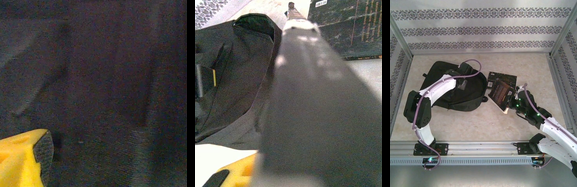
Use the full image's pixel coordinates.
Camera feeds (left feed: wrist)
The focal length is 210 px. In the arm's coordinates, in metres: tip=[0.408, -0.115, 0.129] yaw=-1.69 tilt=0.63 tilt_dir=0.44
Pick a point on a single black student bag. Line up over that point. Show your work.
Single black student bag: at (112, 40)
Where the gripper would land: (126, 136)
Gap right in the image: about -0.008 m
Gap up in the image: about 0.046 m
Image right, in the arm's axes = (cos(yaw), sin(yaw)) = (cos(-1.69), sin(-1.69)) = (-0.119, -0.993)
Image up, in the arm's axes = (-sin(yaw), cos(yaw)) = (0.993, -0.119)
Move = gap right * image right + gap up * image up = -0.008 * (-0.119, -0.993) + 0.046 * (0.993, -0.119) = (0.047, 0.002) m
Target = tip + move = (0.408, -0.115) + (0.047, 0.002) = (0.455, -0.113) m
Length of the move = sqrt(0.047^2 + 0.002^2) = 0.047 m
Already lined up (within 0.02 m)? 0.047 >= 0.02, so no
